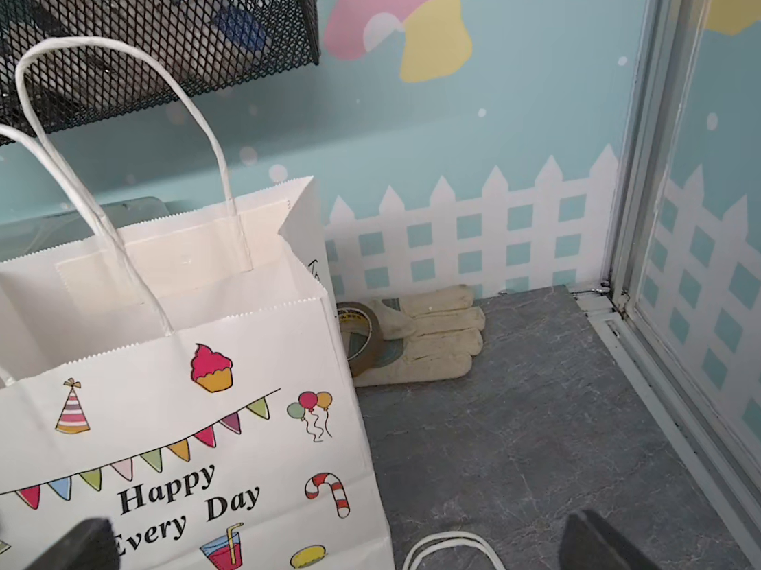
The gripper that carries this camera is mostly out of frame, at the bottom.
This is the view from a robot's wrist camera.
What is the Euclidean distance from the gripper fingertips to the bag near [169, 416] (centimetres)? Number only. 14.2
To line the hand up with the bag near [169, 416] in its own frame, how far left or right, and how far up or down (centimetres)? 7.9 to the left, then 5.6 down
